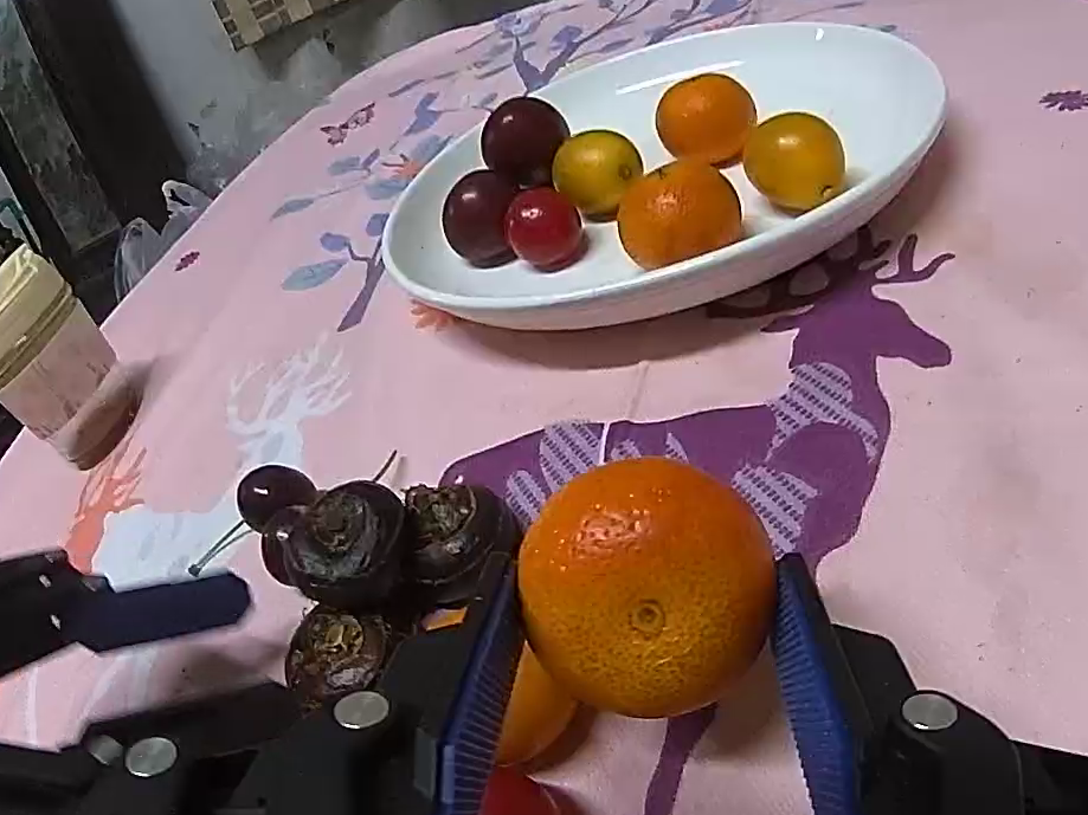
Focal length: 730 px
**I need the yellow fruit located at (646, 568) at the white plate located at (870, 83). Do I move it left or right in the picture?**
right

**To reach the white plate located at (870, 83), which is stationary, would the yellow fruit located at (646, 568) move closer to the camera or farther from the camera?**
farther

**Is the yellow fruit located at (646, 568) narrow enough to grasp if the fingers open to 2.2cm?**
No.

